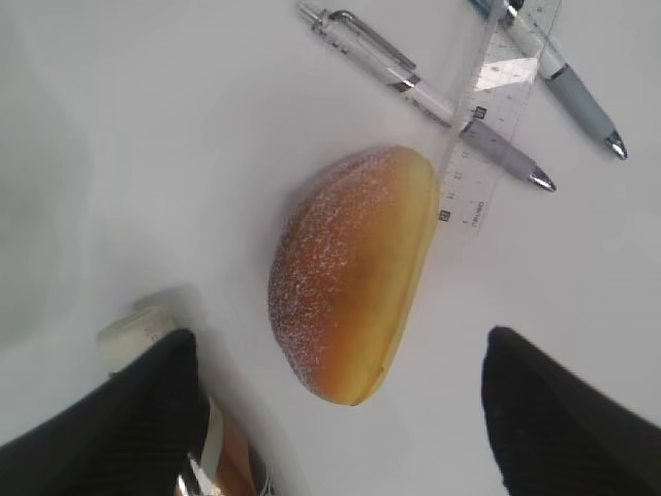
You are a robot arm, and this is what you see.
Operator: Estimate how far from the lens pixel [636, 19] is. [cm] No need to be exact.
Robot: The camera is 24 cm from pixel [636, 19].
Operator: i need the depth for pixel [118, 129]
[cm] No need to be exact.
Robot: That's 24 cm.
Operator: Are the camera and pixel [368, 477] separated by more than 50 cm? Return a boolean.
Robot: false
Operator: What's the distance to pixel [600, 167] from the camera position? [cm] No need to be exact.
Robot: 25 cm.
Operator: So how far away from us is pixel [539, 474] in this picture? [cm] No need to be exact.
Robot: Its depth is about 9 cm.
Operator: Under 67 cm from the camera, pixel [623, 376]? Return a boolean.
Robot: true
